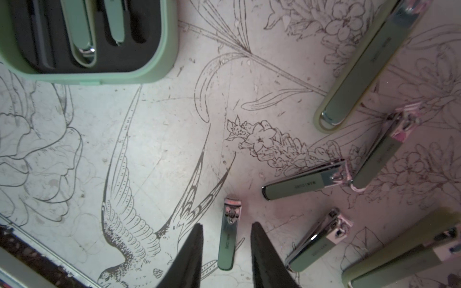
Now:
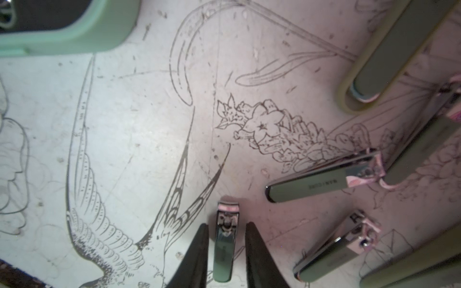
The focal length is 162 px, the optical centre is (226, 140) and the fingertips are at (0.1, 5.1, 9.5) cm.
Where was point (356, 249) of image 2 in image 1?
[333, 239]
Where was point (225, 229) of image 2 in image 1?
[230, 219]
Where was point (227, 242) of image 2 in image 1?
[231, 231]
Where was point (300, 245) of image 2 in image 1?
[290, 238]
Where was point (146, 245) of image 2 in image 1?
[164, 234]
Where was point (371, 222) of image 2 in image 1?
[345, 217]
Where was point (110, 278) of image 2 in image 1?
[130, 264]
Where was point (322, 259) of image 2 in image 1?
[307, 249]
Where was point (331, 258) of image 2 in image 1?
[314, 248]
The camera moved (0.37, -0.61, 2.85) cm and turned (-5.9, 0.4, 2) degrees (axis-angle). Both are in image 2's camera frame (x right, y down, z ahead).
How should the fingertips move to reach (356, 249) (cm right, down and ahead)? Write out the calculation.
Same point in image 1: (333, 239)
Lens distortion: small
With the camera's turn undone = (333, 239) rotated by (5.9, -0.4, -2) degrees = (329, 214)
Parallax in y = 214 - 249 = -35 px
Pixels from centre = 214 - 140 = 74 px
Depth = (focal length · move down - pixels from centre · move ahead) / parallax = (162 · (-0.61) - 74 · 2.85) / (-35) = (-98.82 - 210.9) / (-35) = -309.72 / (-35) = 8.8 cm
Right of the camera ≈ 7.1 cm
Down from the camera ≈ 5.6 cm
Offset = (right, down, depth) - fingertips = (7.1, 5.6, 8.8) - (0.1, 5.1, 9.5) = (7.0, 0.5, -0.7) cm
Between the fingers? no
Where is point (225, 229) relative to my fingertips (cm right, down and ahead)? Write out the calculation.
Same point in image 1: (230, 219)
Lens distortion: small
With the camera's turn undone = (230, 219) rotated by (5.9, -0.4, -2) degrees = (231, 199)
Parallax in y = 199 - 229 = -30 px
Pixels from centre = 199 - 140 = 59 px
Depth = (focal length · move down - pixels from centre · move ahead) / parallax = (162 · (-0.61) - 59 · 2.85) / (-30) = (-98.82 - 168.15) / (-30) = -266.97 / (-30) = 8.9 cm
Right of the camera ≈ -0.1 cm
Down from the camera ≈ 4.6 cm
Offset = (right, down, depth) - fingertips = (-0.1, 4.6, 8.9) - (0.1, 5.1, 9.5) = (-0.2, -0.5, -0.6) cm
Between the fingers? yes
